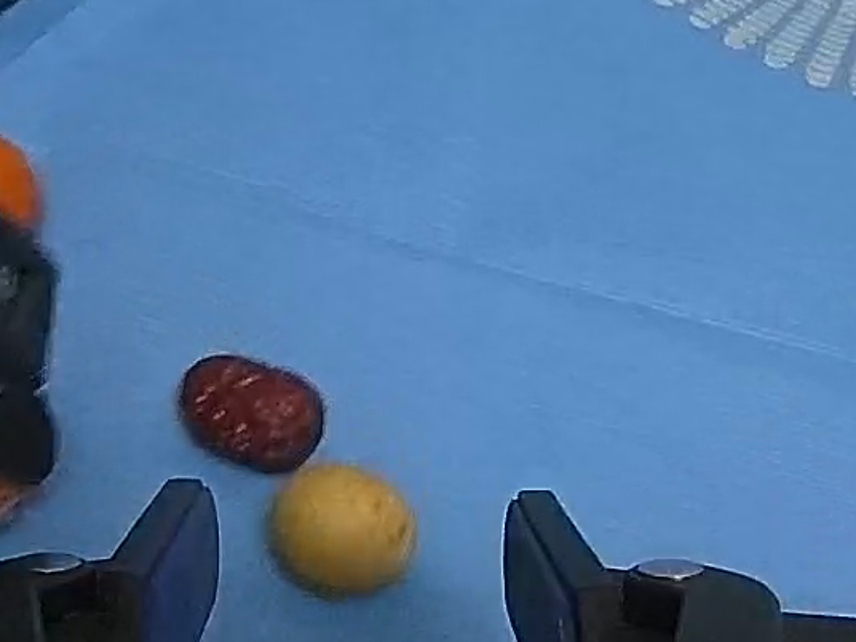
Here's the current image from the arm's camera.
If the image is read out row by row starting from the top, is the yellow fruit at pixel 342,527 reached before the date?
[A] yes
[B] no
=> [B] no
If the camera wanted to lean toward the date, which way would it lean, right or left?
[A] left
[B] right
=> [A] left
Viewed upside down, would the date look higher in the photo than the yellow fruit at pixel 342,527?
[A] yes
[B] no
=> [B] no
